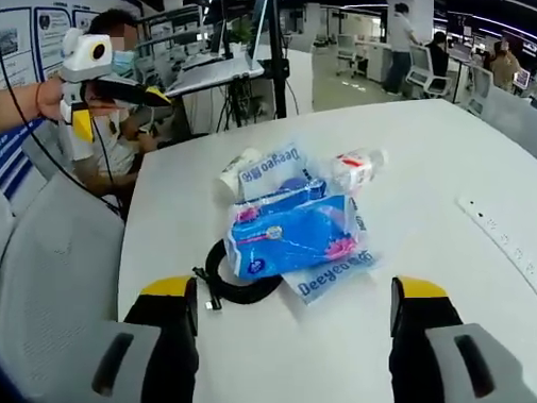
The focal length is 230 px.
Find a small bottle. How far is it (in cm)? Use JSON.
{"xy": [356, 167], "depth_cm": 34.1}
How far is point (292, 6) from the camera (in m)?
4.156
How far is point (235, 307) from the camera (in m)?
0.224
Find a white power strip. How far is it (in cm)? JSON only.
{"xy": [476, 212], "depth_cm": 30.5}
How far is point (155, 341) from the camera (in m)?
0.050
